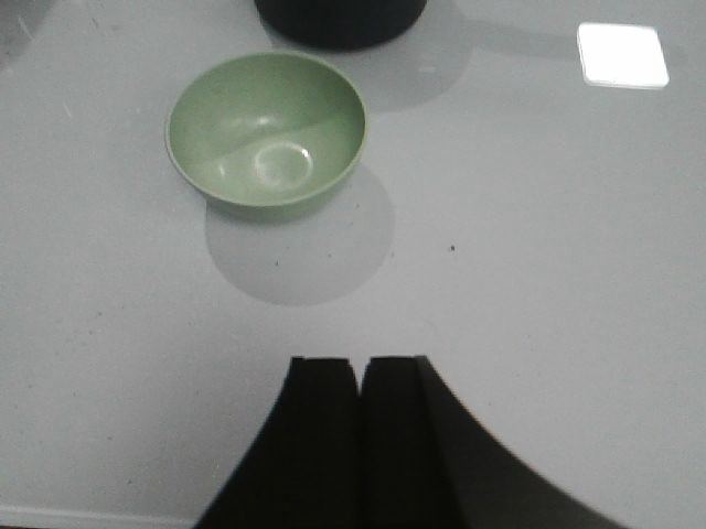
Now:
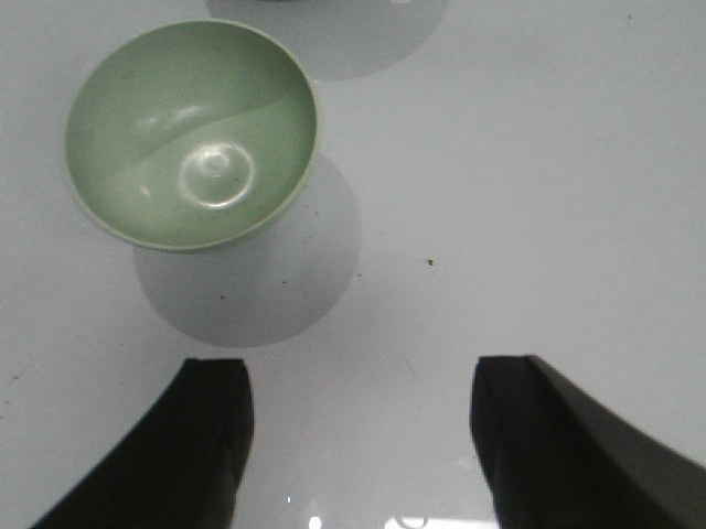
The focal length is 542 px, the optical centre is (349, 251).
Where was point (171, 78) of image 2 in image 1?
[250, 96]
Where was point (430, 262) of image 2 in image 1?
[452, 249]
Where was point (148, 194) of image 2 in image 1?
[221, 183]
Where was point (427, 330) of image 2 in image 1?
[448, 301]
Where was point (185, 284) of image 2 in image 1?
[247, 252]
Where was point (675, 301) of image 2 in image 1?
[664, 293]
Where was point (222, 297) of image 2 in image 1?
[276, 264]
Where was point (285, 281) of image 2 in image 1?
[329, 255]
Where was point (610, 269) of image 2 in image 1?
[607, 264]
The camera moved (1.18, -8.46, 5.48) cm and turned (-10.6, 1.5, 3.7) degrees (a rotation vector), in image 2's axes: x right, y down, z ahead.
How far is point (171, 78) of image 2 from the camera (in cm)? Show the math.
Match in image 1: (250, 96)
Lens distortion: small
Without the rotation = (250, 96) rotated by (10.6, -1.5, -3.7) degrees = (213, -13)
Disparity in y = -13 − 78 = -91 px
Pixels from centre = -13 − 251 = -264 px
Depth = (focal length × move down − pixels from centre × move ahead) / disparity = (542 × (-8.46) − (-264) × 5.48) / (-91) = (-4585.32 − (-1446.72)) / (-91) = -3138.6 / (-91) = 34.5 cm
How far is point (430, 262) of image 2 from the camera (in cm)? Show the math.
Match in image 1: (452, 249)
Lens distortion: small
Without the rotation = (452, 249) rotated by (10.6, -1.5, -3.7) degrees = (436, 141)
Disparity in y = 141 − 262 = -121 px
Pixels from centre = 141 − 251 = -110 px
Depth = (focal length × move down − pixels from centre × move ahead) / disparity = (542 × (-8.46) − (-110) × 5.48) / (-121) = (-4585.32 − (-602.8)) / (-121) = -3982.52 / (-121) = 32.9 cm
